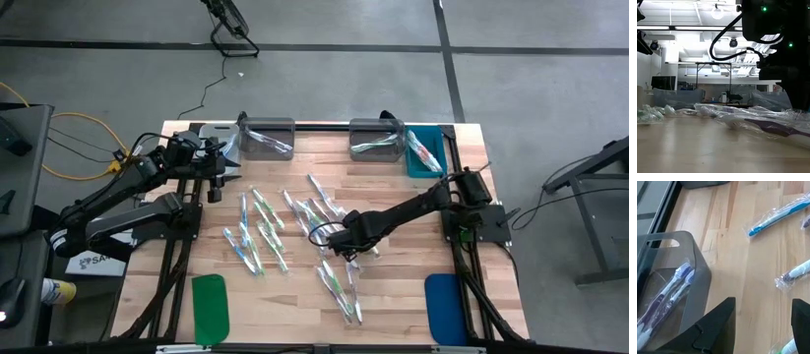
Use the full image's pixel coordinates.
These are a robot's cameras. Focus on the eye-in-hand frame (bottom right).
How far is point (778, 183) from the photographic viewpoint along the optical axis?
1.395ft

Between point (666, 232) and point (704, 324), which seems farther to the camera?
point (666, 232)

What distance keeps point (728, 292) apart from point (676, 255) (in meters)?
0.13

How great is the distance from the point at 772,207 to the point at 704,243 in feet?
0.47

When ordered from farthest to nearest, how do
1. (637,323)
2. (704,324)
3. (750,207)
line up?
(750,207), (637,323), (704,324)

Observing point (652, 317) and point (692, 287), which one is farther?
point (652, 317)

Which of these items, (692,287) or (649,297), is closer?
(692,287)

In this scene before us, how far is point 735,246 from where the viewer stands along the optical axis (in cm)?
37.6

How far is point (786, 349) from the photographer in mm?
253

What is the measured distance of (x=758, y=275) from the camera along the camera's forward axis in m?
0.33

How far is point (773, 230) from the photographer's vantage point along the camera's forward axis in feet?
1.20

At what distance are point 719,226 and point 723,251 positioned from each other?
63mm

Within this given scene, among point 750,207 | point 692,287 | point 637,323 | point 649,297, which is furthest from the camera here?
point 750,207

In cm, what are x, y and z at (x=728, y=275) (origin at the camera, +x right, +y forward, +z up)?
(0.9, 34.8, -1.2)

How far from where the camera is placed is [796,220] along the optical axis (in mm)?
360

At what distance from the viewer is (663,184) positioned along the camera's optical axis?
2352mm

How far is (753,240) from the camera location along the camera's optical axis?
0.37 m

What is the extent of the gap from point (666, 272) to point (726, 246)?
0.12 metres

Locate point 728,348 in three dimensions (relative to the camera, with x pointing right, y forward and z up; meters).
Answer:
(0.002, 0.083, -0.032)

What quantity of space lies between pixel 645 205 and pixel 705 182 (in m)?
1.94

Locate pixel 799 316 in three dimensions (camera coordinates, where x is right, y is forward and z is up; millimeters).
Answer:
(33, 88, -21)

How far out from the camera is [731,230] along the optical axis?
39.9 centimetres

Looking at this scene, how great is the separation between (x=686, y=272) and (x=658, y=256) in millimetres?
98
